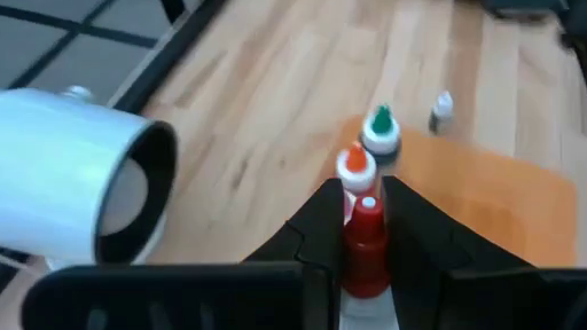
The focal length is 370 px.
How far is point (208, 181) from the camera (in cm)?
36.7
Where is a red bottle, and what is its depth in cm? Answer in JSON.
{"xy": [366, 276], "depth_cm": 8.9}
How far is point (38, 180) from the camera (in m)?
0.207
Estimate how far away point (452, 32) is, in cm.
48.0
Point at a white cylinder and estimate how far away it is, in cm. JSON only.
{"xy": [49, 144], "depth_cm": 21.3}
